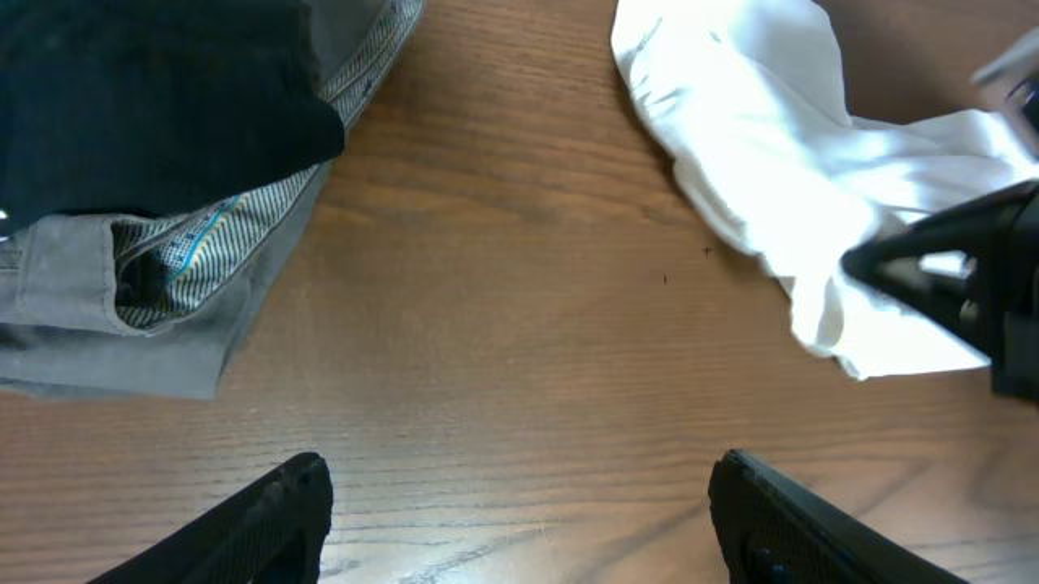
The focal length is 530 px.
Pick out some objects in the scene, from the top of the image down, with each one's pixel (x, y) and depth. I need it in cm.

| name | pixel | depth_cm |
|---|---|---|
| black cloth | [140, 107] | 17.9 |
| gray pants | [65, 331] | 18.7 |

